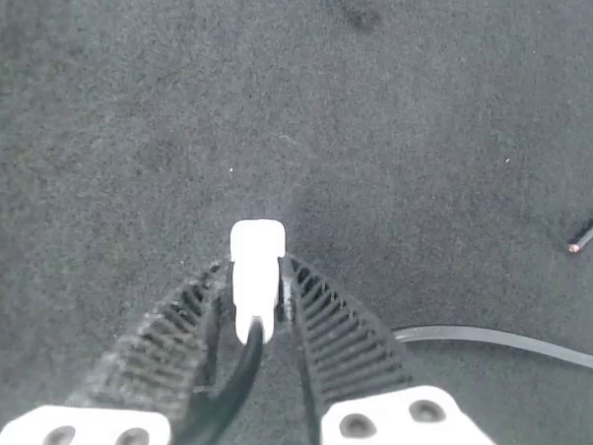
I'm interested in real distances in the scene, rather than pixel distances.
- I'd like to know the distance between point 266,295 and point 242,146.
- I'd say 6.4 cm.
- Please report the distance between the lens and point 361,421.
- Estimated at 7.8 cm.
- Could you tell me how far apart point 464,59 and point 190,238 really are?
- 12.6 cm
- Not the pixel distance, the real one: how far is point 361,421 from point 309,269?
- About 5.0 cm.
- How far into the scene is point 464,59, counting from the camera?
- Its depth is about 17.7 cm.
- What's the range from the camera to point 190,238?
- It's 15.9 cm away.
- Out of point 242,146 and point 266,295, which one is the farther away?
- That's point 242,146.
